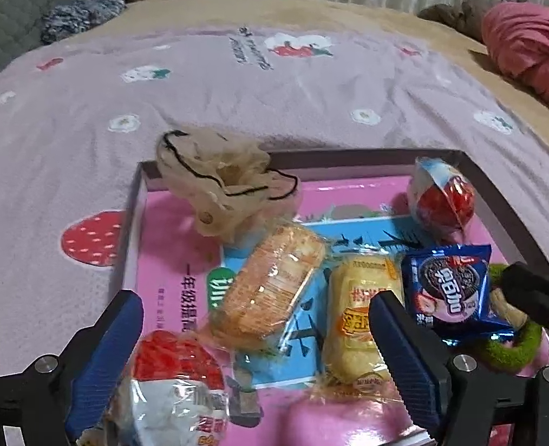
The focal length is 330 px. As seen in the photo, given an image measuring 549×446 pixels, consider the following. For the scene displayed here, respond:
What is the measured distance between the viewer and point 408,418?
0.155 metres

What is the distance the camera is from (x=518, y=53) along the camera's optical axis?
0.578 m

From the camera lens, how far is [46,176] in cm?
26.2

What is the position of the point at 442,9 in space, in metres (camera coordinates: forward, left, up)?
(1.227, -0.831, 1.014)

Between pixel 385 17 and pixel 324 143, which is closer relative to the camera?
pixel 324 143

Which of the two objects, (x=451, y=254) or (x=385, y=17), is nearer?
(x=451, y=254)

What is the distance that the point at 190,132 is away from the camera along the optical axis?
21.7cm

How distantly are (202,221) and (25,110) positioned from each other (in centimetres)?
36.0

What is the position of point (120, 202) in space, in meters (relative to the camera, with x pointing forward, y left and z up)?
(0.252, 0.125, 0.016)

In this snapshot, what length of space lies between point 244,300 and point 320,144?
0.190 metres

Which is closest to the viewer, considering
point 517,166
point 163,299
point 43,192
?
point 163,299

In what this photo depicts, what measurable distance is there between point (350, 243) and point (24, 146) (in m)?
0.353

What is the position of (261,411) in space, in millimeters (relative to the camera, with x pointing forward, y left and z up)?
(158, 6, -100)

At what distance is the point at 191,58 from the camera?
47.6 centimetres

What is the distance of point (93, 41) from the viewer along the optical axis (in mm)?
562

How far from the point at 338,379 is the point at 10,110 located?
50.1 centimetres

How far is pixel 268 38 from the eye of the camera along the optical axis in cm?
58.7

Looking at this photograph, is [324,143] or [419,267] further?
[324,143]

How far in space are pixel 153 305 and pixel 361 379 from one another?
0.424 feet

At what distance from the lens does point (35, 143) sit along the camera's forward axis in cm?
29.4

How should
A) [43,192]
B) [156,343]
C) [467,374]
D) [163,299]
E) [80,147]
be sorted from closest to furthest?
[467,374] < [156,343] < [163,299] < [43,192] < [80,147]

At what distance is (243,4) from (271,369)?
116.1 centimetres

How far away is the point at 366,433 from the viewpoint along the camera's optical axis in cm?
14.9
